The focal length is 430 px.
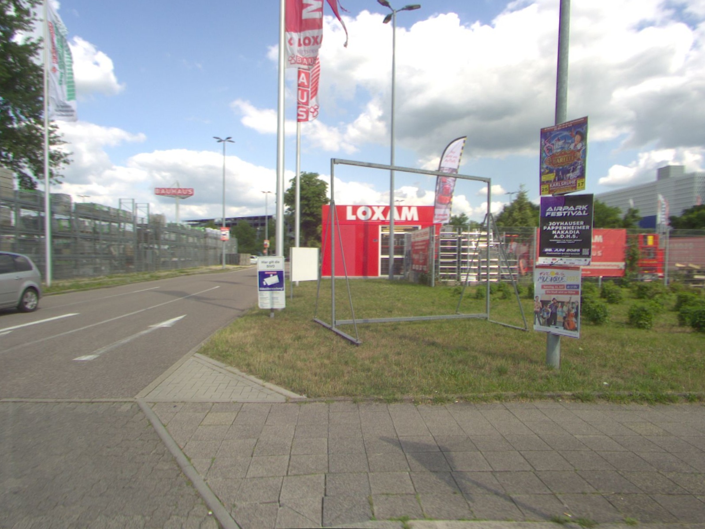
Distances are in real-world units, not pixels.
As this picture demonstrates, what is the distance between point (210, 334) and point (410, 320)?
158 inches

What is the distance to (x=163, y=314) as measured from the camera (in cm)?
1018

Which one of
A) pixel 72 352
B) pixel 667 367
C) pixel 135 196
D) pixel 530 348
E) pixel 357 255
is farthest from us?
pixel 135 196

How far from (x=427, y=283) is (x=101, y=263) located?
20.7 m

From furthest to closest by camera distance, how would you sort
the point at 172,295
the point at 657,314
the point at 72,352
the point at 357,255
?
the point at 357,255, the point at 172,295, the point at 657,314, the point at 72,352

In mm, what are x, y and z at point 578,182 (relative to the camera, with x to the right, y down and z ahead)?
(2706, -942, 5401)

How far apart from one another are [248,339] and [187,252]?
131ft

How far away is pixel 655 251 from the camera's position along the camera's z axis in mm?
19130

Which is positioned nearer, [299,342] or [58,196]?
[299,342]

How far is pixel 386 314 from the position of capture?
10.2 metres

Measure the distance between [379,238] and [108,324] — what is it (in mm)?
14974

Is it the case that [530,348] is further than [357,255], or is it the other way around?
[357,255]

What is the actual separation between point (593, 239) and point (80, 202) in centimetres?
2951

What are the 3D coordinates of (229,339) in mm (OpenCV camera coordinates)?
(-2048, 1197, 7068)

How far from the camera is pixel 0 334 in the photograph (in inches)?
285

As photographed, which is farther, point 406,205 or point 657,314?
point 406,205

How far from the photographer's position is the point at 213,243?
5497 centimetres

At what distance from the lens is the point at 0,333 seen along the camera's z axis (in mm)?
7468

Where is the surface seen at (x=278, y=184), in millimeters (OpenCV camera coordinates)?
(-1773, -1850, 10283)

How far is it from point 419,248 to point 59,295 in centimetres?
1410

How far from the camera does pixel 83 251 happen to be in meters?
26.0

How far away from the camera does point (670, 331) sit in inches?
346

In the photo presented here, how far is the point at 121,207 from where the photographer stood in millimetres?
30076
